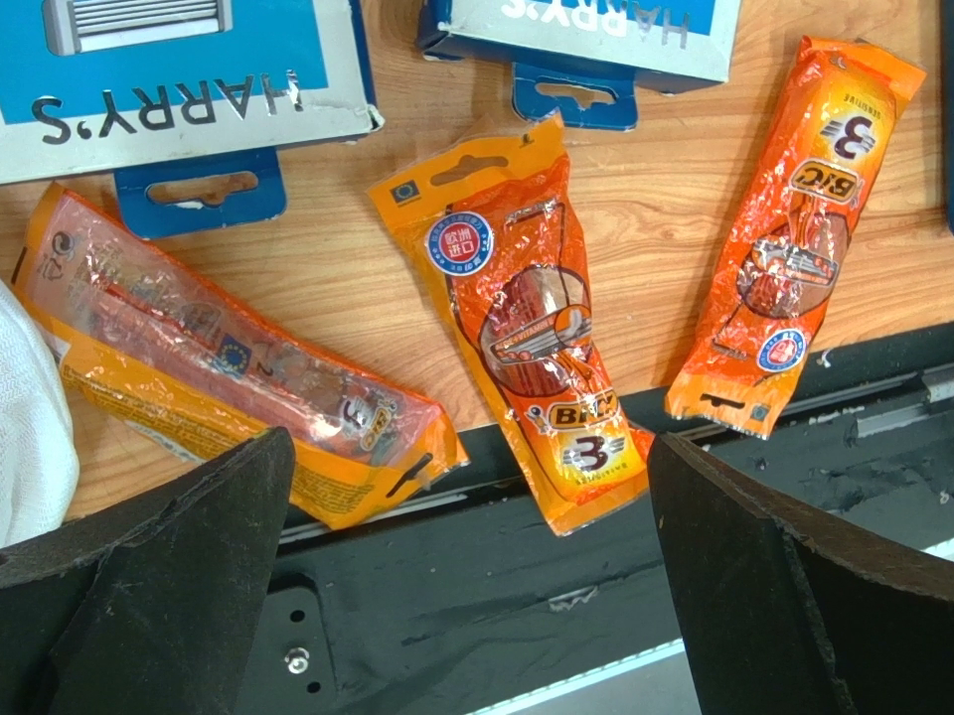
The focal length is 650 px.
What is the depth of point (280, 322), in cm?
25.1
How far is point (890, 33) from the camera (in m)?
0.302
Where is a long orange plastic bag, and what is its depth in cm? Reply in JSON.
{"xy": [851, 87], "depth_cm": 27.8}
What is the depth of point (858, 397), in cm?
37.8
